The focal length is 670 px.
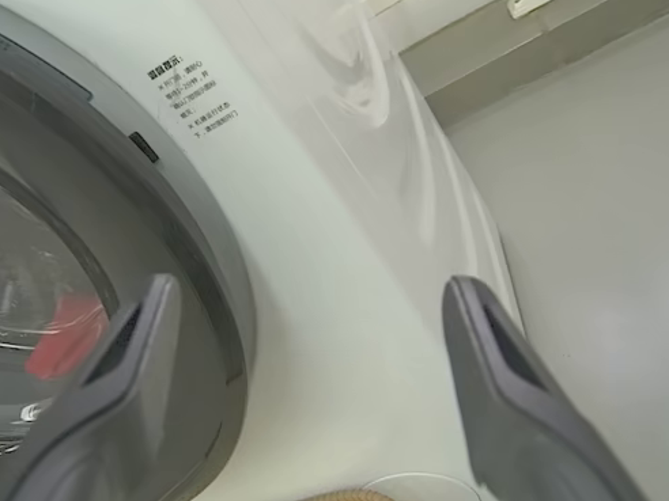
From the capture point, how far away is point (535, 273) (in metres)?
0.791

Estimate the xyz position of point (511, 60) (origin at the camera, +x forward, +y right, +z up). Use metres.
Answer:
(1.050, 0.280, 0.303)

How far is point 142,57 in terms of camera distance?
327 mm

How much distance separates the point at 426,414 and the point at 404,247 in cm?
12.9

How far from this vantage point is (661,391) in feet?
1.977

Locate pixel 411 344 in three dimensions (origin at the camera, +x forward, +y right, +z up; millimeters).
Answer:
(446, 49, -61)

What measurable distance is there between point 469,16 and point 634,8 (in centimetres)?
27.8

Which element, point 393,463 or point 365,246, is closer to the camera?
point 365,246

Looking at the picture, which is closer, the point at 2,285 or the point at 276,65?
the point at 276,65

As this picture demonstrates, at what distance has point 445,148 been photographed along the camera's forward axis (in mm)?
710

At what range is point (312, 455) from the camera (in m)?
0.529

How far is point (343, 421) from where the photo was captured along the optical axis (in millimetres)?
502

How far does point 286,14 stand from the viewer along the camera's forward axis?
16.43 inches

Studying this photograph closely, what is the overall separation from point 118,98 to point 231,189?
0.081 meters

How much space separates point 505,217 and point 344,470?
1.530 ft

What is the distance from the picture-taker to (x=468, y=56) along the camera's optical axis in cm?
109.1

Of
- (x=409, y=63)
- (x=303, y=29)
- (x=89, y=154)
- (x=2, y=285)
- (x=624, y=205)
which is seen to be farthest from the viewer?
(x=409, y=63)

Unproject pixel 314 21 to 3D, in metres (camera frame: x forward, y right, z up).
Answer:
(0.470, -0.015, 0.167)

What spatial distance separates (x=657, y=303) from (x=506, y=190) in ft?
0.990

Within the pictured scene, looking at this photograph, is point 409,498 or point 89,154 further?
point 409,498

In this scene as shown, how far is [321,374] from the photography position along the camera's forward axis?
47.1 centimetres

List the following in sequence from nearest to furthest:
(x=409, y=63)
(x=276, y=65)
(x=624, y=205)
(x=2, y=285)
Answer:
(x=276, y=65)
(x=2, y=285)
(x=624, y=205)
(x=409, y=63)

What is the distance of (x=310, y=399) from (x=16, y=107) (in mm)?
290
